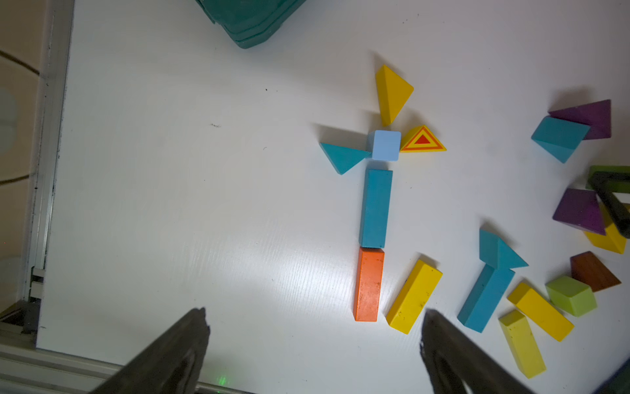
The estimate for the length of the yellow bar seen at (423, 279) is 9.0 cm.
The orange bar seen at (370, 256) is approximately 3.1 cm in width.
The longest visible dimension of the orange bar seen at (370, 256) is 9.2 cm.
